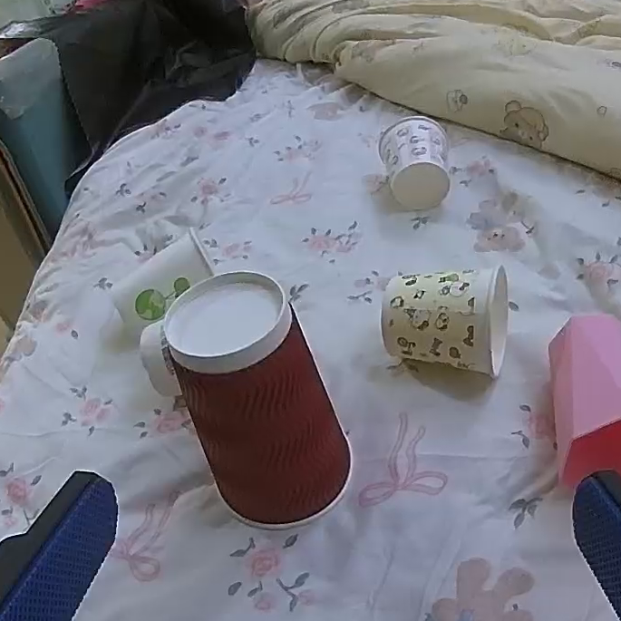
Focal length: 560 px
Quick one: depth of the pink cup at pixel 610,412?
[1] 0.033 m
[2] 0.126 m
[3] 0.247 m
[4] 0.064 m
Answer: [3]
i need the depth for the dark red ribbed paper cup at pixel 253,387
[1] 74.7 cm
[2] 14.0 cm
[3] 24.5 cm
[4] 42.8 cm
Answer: [3]
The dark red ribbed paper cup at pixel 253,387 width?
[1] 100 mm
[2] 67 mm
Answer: [2]
